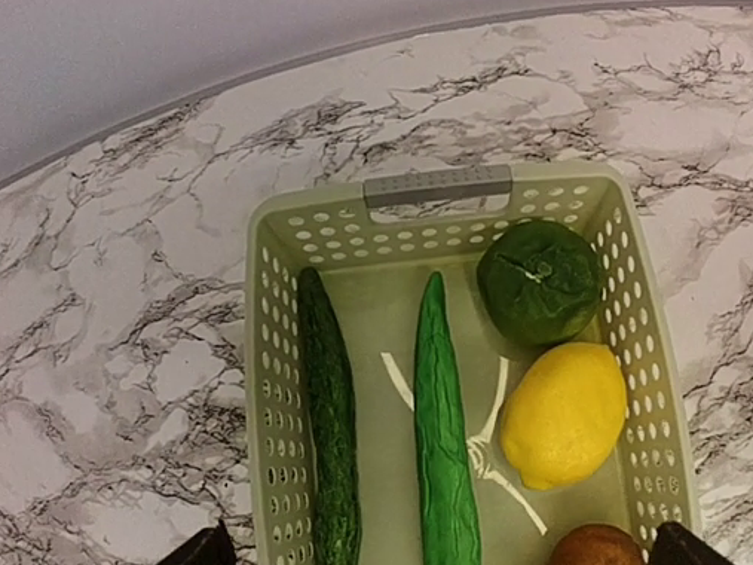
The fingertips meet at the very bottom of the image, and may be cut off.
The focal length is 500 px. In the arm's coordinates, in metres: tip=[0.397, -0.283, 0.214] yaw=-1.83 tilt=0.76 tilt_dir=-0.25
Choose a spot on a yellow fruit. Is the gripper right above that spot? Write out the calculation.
Yellow fruit: at (563, 423)
Going straight down, the gripper lands at: (446, 502)
Gap right in the picture ≈ 0.061 m
Gap up in the picture ≈ 0.041 m
Picture right, in the arm's axes = (cos(yaw), sin(yaw)) = (cos(-1.83), sin(-1.83)) = (-0.256, -0.967)
Picture up, in the arm's axes = (-sin(yaw), cos(yaw)) = (0.967, -0.256)
Move = gap right × picture right + gap up × picture up = 0.061 × (-0.256, -0.967) + 0.041 × (0.967, -0.256) = (0.024, -0.069) m
New position = tip + move = (0.397, -0.283) + (0.024, -0.069) = (0.421, -0.352) m
Distance to move = √(0.024² + (-0.069)²) = 0.073 m
Lined up (within 0.02 m)? 0.073 ≥ 0.02, so no
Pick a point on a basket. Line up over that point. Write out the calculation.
Basket: at (375, 237)
Going straight down, the gripper lands at: (446, 502)
Gap right in the picture ≈ -0.040 m
Gap up in the picture ≈ 0.154 m
Picture right, in the arm's axes = (cos(yaw), sin(yaw)) = (cos(-1.83), sin(-1.83)) = (-0.256, -0.967)
Picture up, in the arm's axes = (-sin(yaw), cos(yaw)) = (0.967, -0.256)
Move = gap right × picture right + gap up × picture up = -0.040 × (-0.256, -0.967) + 0.154 × (0.967, -0.256) = (0.159, -0.001) m
New position = tip + move = (0.397, -0.283) + (0.159, -0.001) = (0.556, -0.284) m
Distance to move = √(0.159² + (-0.001)²) = 0.159 m
Lined up already (within 0.02 m)? 0.159 ≥ 0.02, so no
